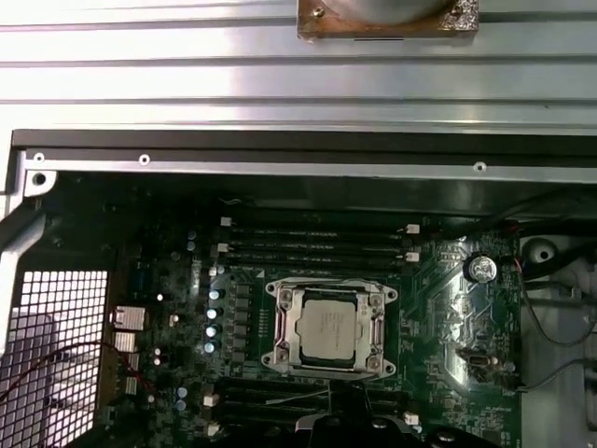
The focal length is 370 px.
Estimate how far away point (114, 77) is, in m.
0.355
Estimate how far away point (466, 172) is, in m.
0.145
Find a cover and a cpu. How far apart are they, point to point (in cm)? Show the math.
Cover: pixel (284, 326), depth: about 28.6 cm
Cpu: pixel (329, 322), depth: about 28.0 cm
Offset across the image: about 3.4 cm
Depth offset = 28.6 - 28.0 = 0.6 cm
Straight-line distance = sqrt(offset across the image^2 + depth offset^2) = sqrt(3.4^2 + 0.6^2) = 3.5 cm
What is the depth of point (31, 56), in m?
0.362
